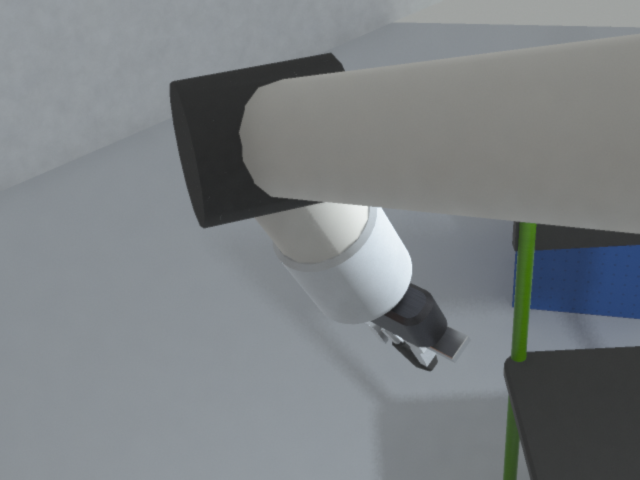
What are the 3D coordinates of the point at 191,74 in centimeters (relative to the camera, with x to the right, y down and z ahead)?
(-53.4, -68.7, 376.2)

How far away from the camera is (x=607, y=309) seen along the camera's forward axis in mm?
2470

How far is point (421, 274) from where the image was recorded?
2709 mm

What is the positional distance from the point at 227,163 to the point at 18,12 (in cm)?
299.7

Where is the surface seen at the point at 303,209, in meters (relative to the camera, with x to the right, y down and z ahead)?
(-0.008, -0.015, 0.446)

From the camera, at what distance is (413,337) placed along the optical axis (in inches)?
20.77

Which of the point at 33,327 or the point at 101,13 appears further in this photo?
the point at 101,13

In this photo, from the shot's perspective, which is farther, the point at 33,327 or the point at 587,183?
the point at 33,327

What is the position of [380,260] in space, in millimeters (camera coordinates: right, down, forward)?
(33, 11, 493)

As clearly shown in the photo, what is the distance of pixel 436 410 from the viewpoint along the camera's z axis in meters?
2.222

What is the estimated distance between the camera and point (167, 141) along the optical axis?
3580mm

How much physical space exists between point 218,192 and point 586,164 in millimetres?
208

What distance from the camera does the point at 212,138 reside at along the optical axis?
0.402 metres

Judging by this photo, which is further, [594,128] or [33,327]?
[33,327]

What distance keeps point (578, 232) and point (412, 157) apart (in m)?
1.292

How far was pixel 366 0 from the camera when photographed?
4.367m

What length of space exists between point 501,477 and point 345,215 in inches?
67.13

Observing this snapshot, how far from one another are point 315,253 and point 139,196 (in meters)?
2.826

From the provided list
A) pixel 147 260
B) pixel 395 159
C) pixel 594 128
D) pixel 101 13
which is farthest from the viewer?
pixel 101 13

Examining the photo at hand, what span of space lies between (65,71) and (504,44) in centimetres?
201.9

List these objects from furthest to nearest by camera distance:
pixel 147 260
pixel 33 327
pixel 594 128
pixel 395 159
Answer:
pixel 147 260 > pixel 33 327 > pixel 395 159 > pixel 594 128

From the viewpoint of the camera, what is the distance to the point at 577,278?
243.9 cm

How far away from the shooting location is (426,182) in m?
0.300
